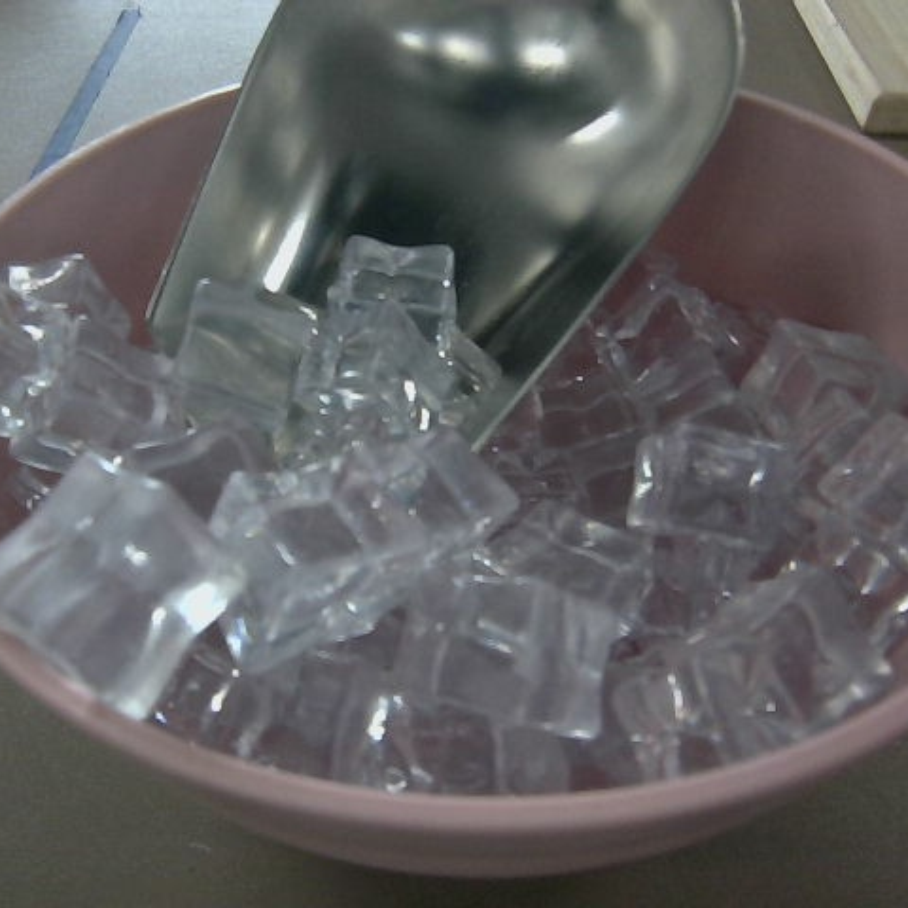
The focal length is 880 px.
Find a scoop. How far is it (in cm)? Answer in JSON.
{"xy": [526, 133], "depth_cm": 19.7}
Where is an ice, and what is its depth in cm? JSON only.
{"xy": [114, 576], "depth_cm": 10.6}
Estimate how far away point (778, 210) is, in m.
0.208
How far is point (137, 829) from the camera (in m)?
0.196
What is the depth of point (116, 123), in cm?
38.6
